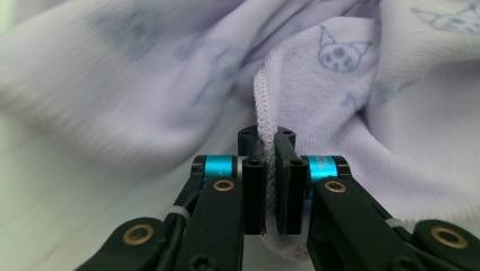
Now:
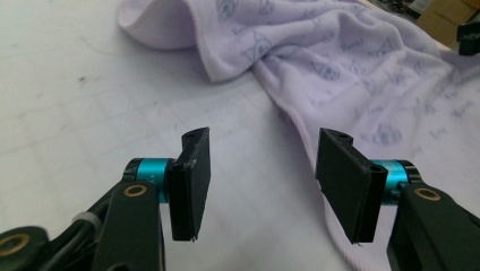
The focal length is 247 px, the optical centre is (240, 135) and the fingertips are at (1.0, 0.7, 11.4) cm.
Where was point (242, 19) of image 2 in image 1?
[189, 24]
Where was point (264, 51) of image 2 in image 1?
[233, 71]
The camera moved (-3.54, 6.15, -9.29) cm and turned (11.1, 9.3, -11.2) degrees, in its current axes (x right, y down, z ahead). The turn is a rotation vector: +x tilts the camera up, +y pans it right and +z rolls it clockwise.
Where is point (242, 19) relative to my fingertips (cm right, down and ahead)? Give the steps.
Match in image 1: (189, 24)
Lens distortion: small
Without the rotation = (189, 24) rotated by (-11.1, -9.3, 11.2) degrees = (168, 63)
Parallax in x = 168 − 242 = -74 px
Pixels from centre = 168 − 240 = -72 px
Depth = (focal length × move right − pixels from centre × move ahead) ÷ parallax = (247 × (-3.54) − (-72) × (-9.29)) ÷ (-74) = (-874.38 − 668.88) ÷ (-74) = -1543.26 ÷ (-74) = 20.9 cm
Right of the camera = (x − centre x) × depth ÷ focal length = (242 − 240) × 20.9 ÷ 247 = 0.2 cm
Down from the camera = (y − centre y) × depth ÷ focal length = (19 − 135) × 20.9 ÷ 247 = -9.8 cm
From the fingertips = (right, down, depth) − fingertips = (0.2, -9.8, 20.9) − (1.0, 0.7, 11.4) = (-0.8, -10.5, 9.5) cm
Between the fingers? no
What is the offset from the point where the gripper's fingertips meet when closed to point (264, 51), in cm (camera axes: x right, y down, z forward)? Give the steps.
Match in image 1: (233, 71)
Lens distortion: small
Without the rotation = (233, 71) rotated by (-11.1, -9.3, 11.2) degrees = (201, 115)
Parallax in y = 115 − 51 = 64 px
Pixels from centre = 115 − 135 = -20 px
Depth = (focal length × move down − pixels from centre × move ahead) ÷ parallax = (247 × 6.15 − (-20) × (-9.29)) ÷ 64 = (1519.05 − 185.8) ÷ 64 = 1333.25 ÷ 64 = 20.8 cm
Right of the camera = (x − centre x) × depth ÷ focal length = (264 − 240) × 20.8 ÷ 247 = 2.0 cm
Down from the camera = (y − centre y) × depth ÷ focal length = (51 − 135) × 20.8 ÷ 247 = -7.1 cm
From the fingertips = (right, down, depth) − fingertips = (2.0, -7.1, 20.8) − (1.0, 0.7, 11.4) = (1.0, -7.8, 9.4) cm
Between the fingers? no
